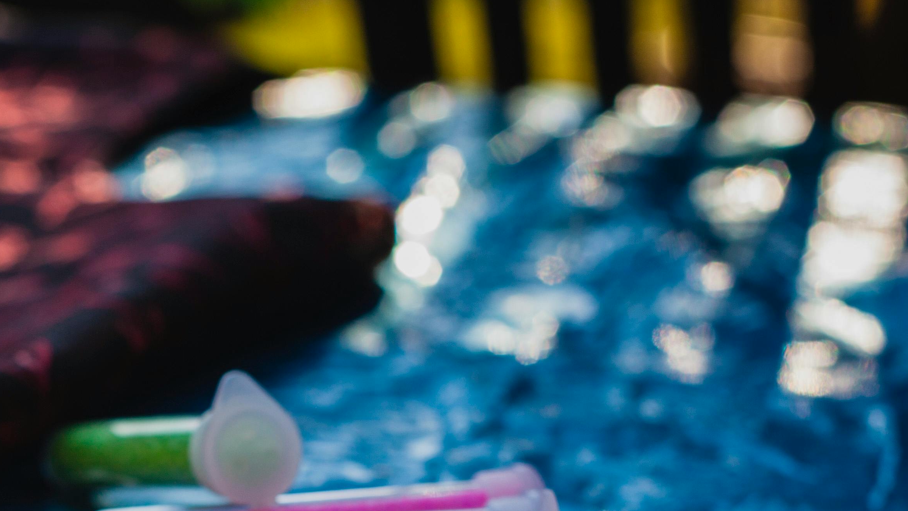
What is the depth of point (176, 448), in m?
0.535
